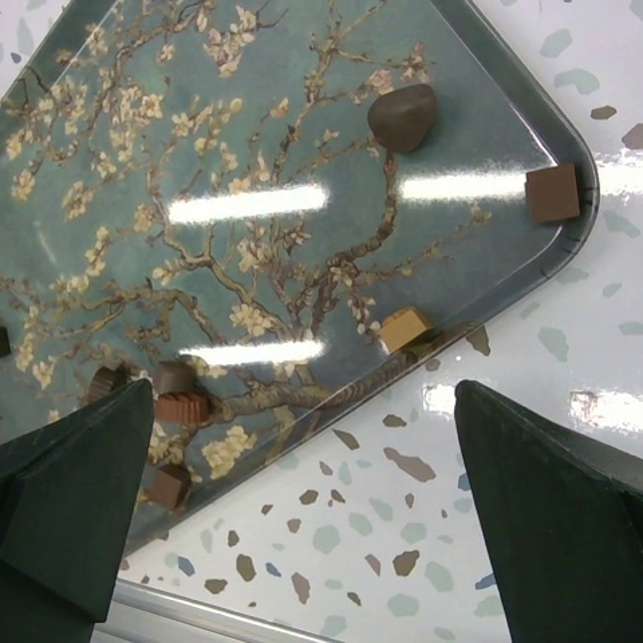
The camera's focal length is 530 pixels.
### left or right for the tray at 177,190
Left

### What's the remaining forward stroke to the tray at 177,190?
19.4 centimetres

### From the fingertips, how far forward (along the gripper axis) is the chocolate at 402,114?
15.3 centimetres

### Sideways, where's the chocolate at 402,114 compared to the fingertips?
Right: 4.5 centimetres

